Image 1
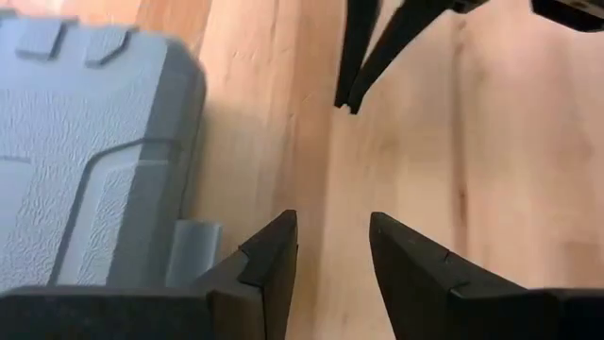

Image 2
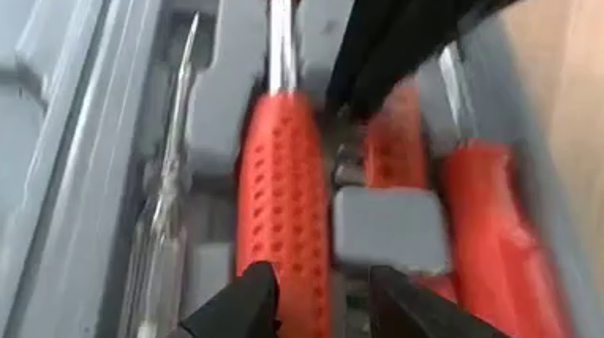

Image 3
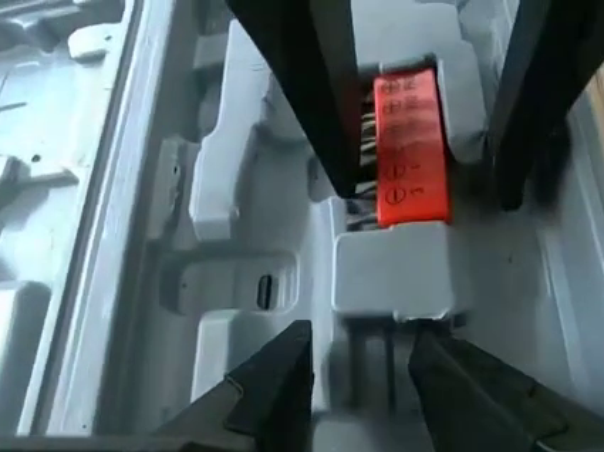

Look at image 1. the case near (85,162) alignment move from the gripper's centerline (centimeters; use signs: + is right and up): [-9, 2]
